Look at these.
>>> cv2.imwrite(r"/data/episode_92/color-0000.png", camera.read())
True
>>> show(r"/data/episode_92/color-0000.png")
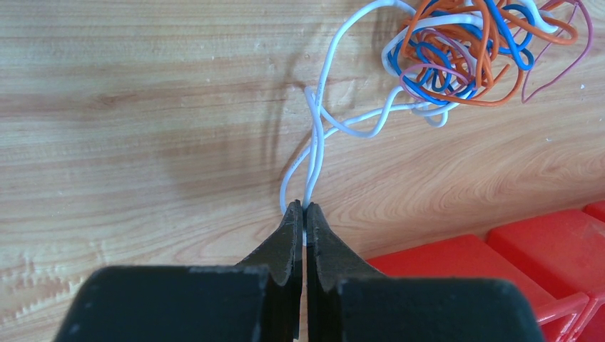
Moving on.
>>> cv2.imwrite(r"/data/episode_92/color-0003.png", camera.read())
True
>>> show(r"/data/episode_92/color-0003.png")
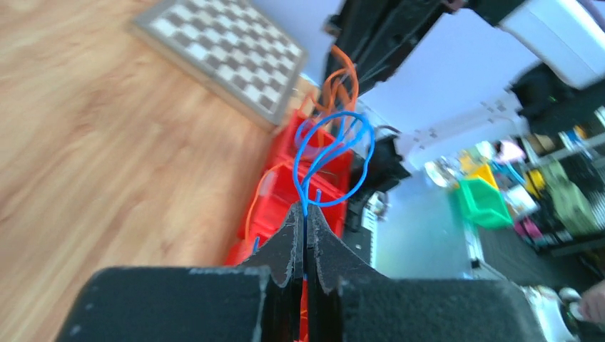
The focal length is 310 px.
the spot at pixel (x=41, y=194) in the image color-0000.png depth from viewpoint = 125 millimeters
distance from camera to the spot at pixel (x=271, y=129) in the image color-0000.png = 147 millimeters
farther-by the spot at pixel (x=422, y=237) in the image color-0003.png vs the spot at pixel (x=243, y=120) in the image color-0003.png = 198 millimeters
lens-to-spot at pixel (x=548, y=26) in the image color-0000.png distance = 118 millimeters
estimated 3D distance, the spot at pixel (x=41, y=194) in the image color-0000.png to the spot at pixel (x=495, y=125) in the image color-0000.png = 246 millimeters
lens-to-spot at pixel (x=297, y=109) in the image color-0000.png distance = 147 millimeters
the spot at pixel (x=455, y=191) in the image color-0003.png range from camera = 1003 millimeters
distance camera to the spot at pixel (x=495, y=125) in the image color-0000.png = 198 millimeters
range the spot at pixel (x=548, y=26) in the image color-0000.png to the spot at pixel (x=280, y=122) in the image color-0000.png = 115 millimeters
